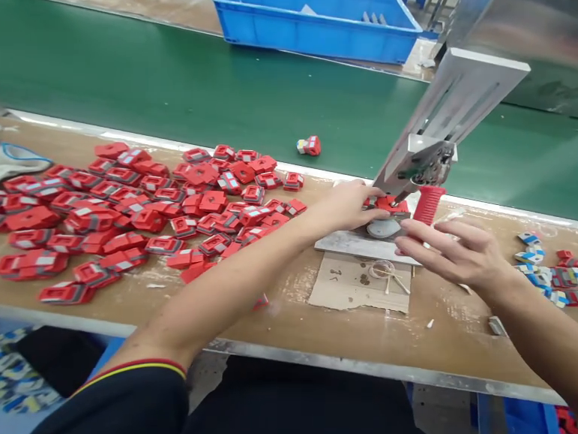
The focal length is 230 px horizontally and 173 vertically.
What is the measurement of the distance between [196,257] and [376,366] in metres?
0.331

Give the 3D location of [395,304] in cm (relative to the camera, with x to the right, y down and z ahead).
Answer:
(16.6, 18.3, 34.0)

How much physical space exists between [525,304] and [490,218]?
300 mm

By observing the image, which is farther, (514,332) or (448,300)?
(448,300)

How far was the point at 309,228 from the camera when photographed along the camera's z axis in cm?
26.6

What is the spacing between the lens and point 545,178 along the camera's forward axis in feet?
2.934

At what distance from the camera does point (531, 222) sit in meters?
0.407

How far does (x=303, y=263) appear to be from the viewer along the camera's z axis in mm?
397

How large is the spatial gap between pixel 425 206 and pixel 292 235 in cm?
14.5

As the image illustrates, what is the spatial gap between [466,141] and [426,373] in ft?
3.383

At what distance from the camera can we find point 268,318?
1.158 feet

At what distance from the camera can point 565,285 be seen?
1.074 ft

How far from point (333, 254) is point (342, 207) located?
158mm

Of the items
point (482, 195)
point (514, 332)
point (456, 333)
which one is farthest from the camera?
point (482, 195)

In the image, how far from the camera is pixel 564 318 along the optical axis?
0.617 ft

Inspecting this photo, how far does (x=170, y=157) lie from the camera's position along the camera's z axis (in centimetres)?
54.0

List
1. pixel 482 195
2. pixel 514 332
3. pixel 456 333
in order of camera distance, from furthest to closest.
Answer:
pixel 482 195, pixel 456 333, pixel 514 332

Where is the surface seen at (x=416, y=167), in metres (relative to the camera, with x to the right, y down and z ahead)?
(0.152, -0.078, 0.256)

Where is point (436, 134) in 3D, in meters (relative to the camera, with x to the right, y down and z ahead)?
(0.170, -0.127, 0.243)

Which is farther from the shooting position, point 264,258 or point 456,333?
point 456,333

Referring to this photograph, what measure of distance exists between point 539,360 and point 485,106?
36.3 cm

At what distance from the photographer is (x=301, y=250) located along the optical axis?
0.270m

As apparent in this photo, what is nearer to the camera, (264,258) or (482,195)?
(264,258)
